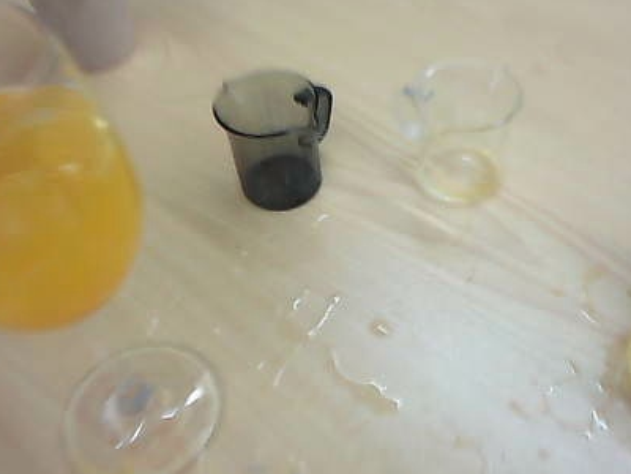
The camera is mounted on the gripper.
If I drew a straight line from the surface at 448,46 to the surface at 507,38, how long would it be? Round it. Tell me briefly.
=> 4cm
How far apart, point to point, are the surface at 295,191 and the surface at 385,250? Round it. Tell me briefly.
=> approx 6cm
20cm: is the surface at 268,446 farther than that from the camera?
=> yes
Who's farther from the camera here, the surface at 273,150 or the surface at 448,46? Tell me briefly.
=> The surface at 448,46, by depth.
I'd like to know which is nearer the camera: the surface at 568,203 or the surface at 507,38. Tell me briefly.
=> The surface at 568,203 is the nearer one.
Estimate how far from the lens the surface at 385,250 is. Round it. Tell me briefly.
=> I'd estimate 40cm.
